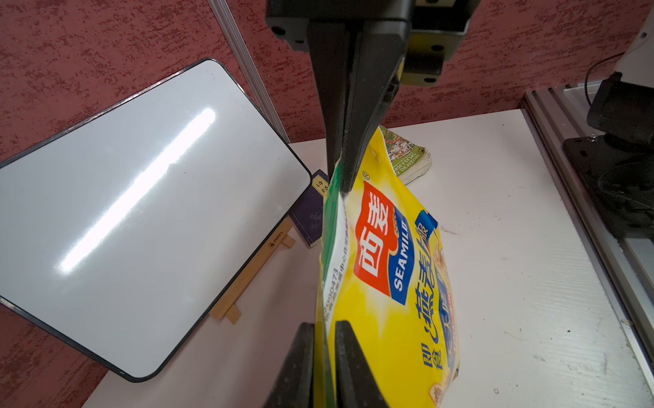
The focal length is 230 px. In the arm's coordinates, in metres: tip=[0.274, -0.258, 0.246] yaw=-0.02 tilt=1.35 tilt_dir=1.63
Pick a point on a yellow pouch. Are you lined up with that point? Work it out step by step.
Yellow pouch: pixel (389, 283)
Where the gripper would land, going straight down: (325, 331)
Error right in the picture ≈ 0.028 m
Error up in the picture ≈ 0.042 m
Picture right, in the arm's axes = (cos(yaw), sin(yaw)) = (cos(-0.02), sin(-0.02)) = (1.000, -0.020)
Picture up, in the arm's axes = (-sin(yaw), cos(yaw)) = (0.020, 1.000)
Move = error right × picture right + error up × picture up = 0.028 × (1.000, -0.020) + 0.042 × (0.020, 1.000) = (0.029, 0.041) m
Goal = tip + move = (0.274, -0.258) + (0.029, 0.041) = (0.303, -0.217) m
Distance to move = √(0.029² + 0.041²) = 0.050 m
Lined up (within 0.02 m)? 0.050 ≥ 0.02, so no
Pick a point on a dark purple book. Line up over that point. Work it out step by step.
Dark purple book: pixel (309, 211)
Where the gripper would land, going straight down: (325, 331)
Error right in the picture ≈ -0.113 m
Error up in the picture ≈ 0.335 m
Picture right, in the arm's axes = (cos(yaw), sin(yaw)) = (cos(-0.02), sin(-0.02)) = (1.000, -0.020)
Picture up, in the arm's axes = (-sin(yaw), cos(yaw)) = (0.020, 1.000)
Move = error right × picture right + error up × picture up = -0.113 × (1.000, -0.020) + 0.335 × (0.020, 1.000) = (-0.106, 0.337) m
Goal = tip + move = (0.274, -0.258) + (-0.106, 0.337) = (0.168, 0.079) m
Distance to move = √((-0.106)² + 0.337²) = 0.353 m
Lined up already (within 0.02 m)? 0.353 ≥ 0.02, so no
